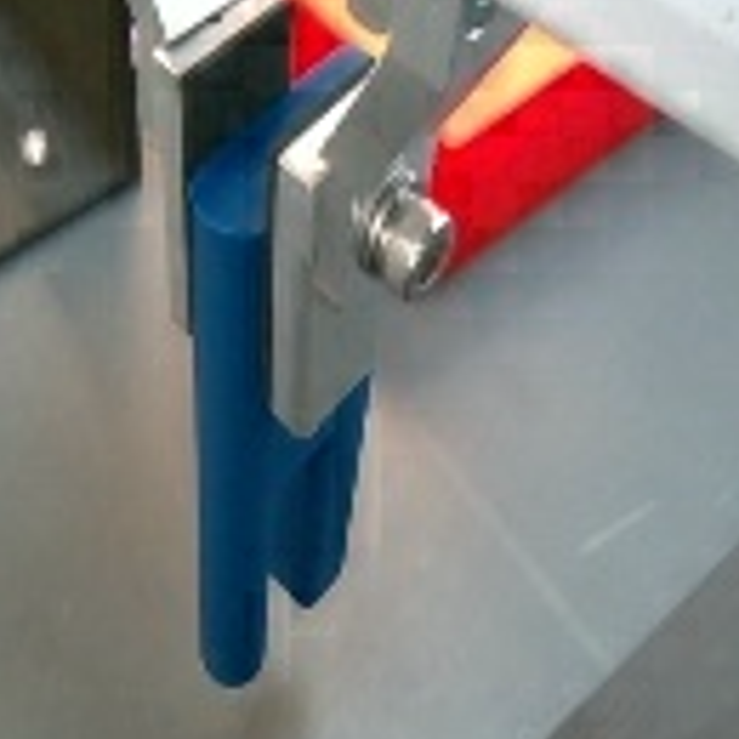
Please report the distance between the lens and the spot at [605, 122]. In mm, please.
361 millimeters

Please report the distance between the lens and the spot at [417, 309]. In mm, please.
320 millimeters

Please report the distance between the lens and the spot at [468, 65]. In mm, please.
105 millimeters

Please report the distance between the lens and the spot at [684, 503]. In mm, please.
294 millimeters

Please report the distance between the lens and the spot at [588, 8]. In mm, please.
76 millimeters

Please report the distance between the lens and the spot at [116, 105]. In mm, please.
313 millimeters

